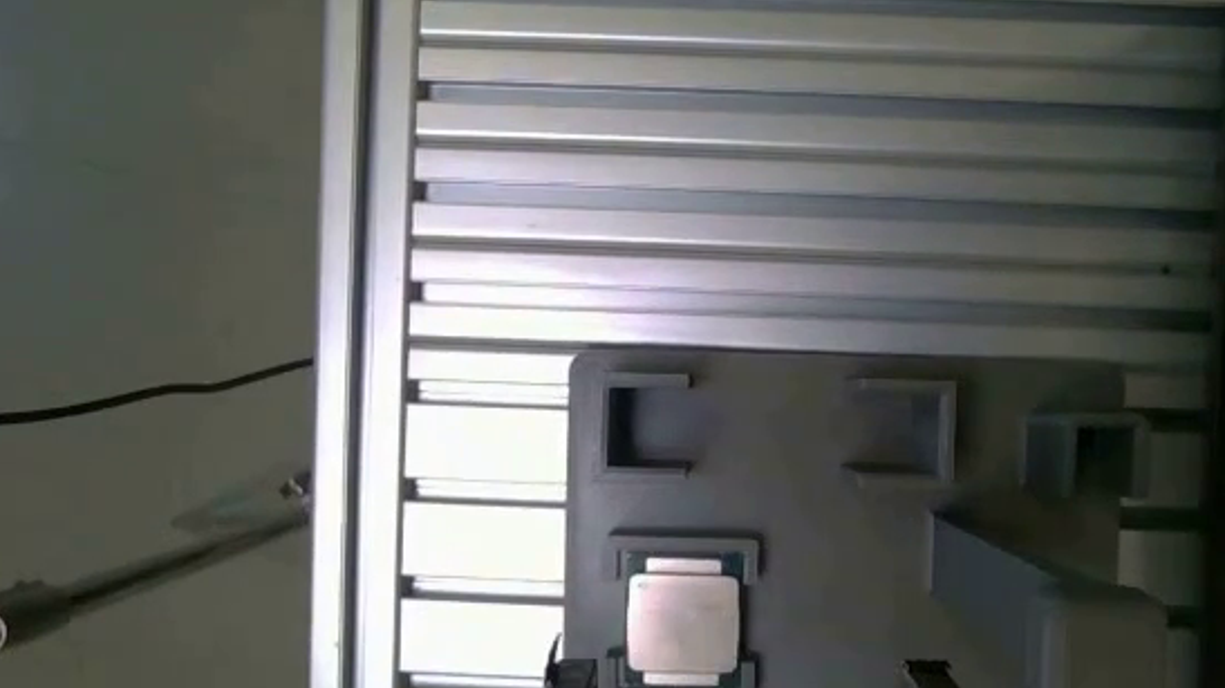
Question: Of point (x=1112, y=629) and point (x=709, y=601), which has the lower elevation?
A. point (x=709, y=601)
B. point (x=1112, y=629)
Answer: A

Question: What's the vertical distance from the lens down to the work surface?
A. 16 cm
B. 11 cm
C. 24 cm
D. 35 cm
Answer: D

